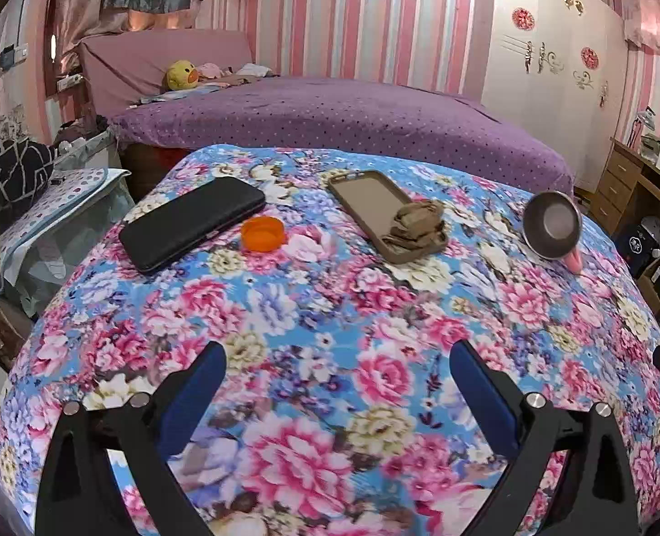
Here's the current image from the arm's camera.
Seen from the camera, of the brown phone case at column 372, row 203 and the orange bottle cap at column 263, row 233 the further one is the brown phone case.
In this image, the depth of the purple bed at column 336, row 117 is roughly 84.1 centimetres.
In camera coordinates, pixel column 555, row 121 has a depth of 157.9 centimetres.
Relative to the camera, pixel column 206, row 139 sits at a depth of 93.1 centimetres.
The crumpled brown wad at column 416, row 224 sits 22.5 centimetres from the camera.
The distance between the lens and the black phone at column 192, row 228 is 23.8 centimetres.
